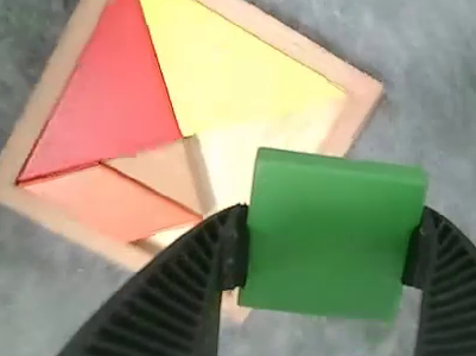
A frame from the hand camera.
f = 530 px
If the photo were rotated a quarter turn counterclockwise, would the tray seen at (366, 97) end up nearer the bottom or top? top
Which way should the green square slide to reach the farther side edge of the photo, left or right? left
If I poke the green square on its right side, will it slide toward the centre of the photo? yes
